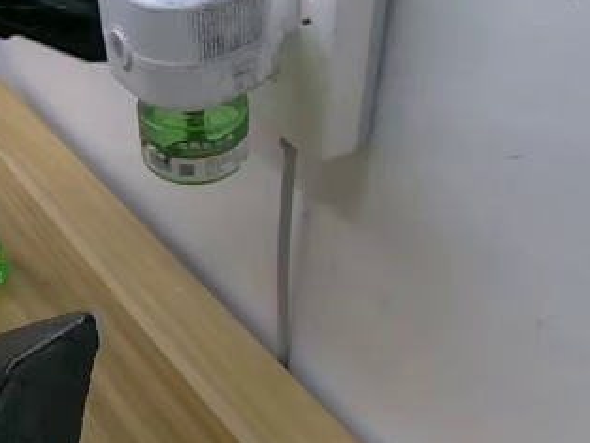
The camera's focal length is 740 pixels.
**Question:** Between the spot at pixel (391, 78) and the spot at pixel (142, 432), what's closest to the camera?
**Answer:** The spot at pixel (391, 78)

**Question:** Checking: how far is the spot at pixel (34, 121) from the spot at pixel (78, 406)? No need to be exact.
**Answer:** 0.61 m

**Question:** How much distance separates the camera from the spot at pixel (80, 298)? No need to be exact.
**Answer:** 0.47 m

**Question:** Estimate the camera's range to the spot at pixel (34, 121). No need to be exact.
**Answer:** 0.66 m

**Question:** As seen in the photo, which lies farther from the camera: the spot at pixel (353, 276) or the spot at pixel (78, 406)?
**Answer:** The spot at pixel (353, 276)

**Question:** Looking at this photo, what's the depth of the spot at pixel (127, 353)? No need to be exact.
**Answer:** 0.43 m

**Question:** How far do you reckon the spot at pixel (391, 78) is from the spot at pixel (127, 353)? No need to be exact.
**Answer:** 0.24 m

